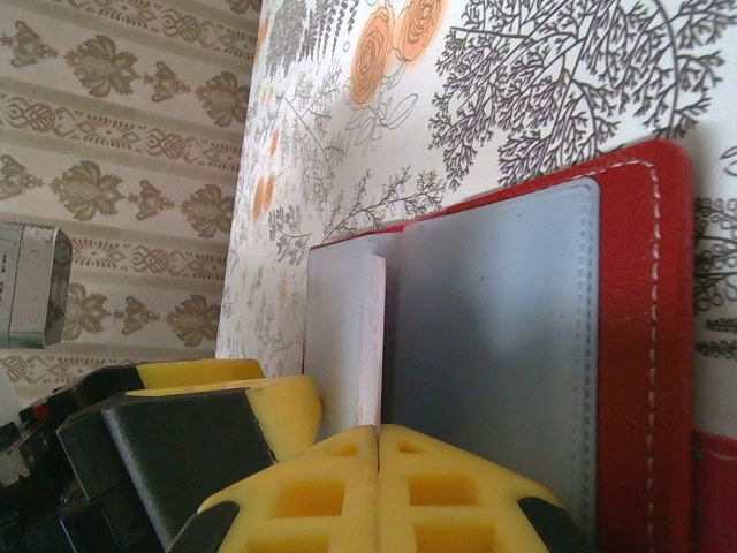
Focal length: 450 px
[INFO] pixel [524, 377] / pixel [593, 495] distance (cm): 2
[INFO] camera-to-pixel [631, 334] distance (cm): 6
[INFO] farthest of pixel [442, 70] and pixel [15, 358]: pixel [15, 358]
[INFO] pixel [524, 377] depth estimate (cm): 8
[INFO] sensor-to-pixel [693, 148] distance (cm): 7
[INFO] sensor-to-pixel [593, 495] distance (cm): 7
